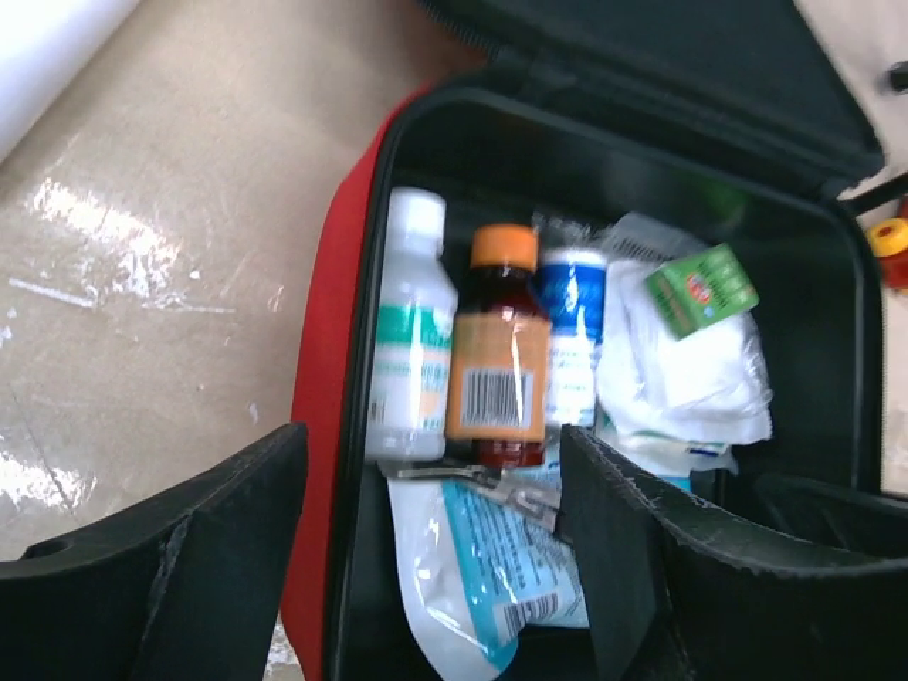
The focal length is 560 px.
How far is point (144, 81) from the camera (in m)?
0.210
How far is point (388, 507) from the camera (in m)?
0.242
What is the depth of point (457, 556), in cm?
23.7
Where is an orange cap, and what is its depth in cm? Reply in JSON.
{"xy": [500, 244], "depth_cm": 23.9}
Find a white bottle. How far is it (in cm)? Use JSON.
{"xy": [417, 304], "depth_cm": 21.4}
